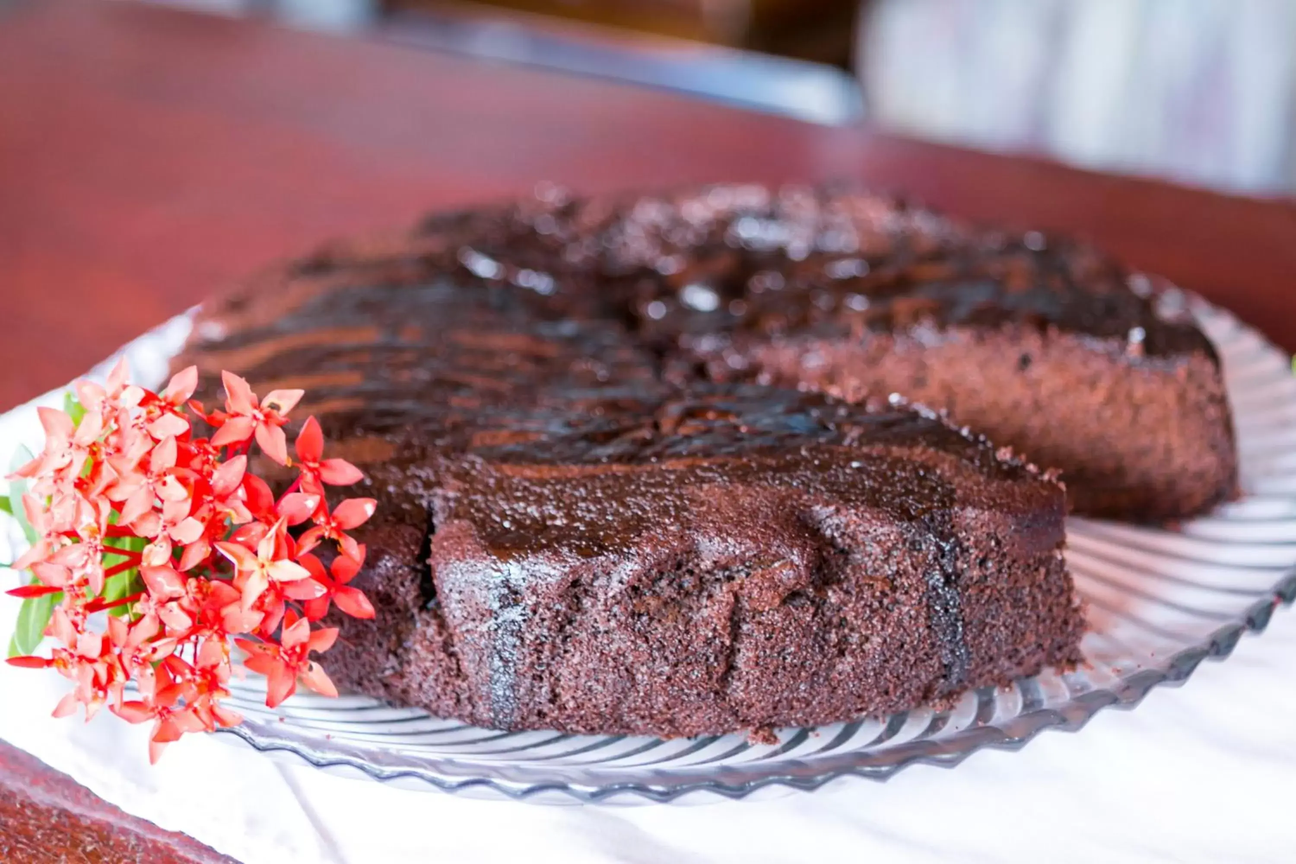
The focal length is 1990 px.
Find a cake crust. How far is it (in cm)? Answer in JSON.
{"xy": [722, 451], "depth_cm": 42.2}
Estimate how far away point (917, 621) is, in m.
0.41
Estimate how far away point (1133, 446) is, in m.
0.49
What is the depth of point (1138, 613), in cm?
44.3
